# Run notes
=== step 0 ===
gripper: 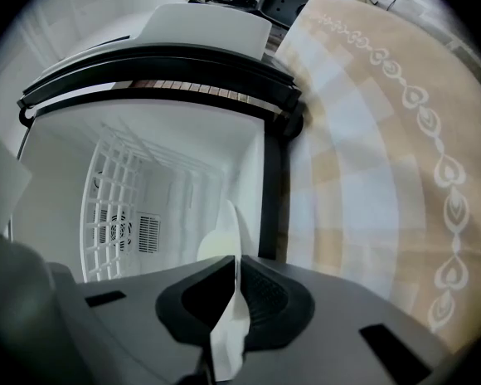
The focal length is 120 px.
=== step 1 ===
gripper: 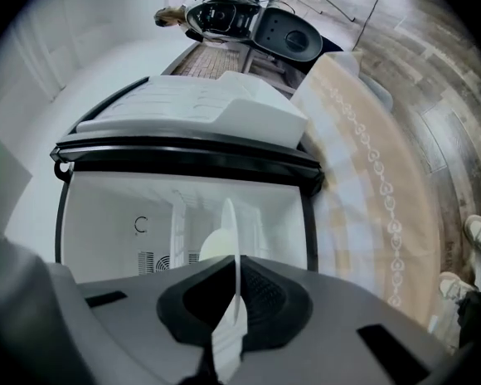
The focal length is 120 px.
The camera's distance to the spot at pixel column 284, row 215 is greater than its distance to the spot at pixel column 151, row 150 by 13 centimetres.
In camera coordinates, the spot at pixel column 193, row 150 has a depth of 14 centimetres.
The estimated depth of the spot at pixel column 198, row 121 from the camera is 14 centimetres.
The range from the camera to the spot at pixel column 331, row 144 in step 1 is 21 centimetres.
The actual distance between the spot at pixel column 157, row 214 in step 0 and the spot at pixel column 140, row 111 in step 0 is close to 23 centimetres.
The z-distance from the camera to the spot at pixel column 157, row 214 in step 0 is 27 centimetres.
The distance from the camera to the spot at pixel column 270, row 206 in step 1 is 29 centimetres.
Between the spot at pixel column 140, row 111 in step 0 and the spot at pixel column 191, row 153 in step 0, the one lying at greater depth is the spot at pixel column 191, row 153 in step 0.
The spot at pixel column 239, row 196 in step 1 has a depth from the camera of 23 centimetres.
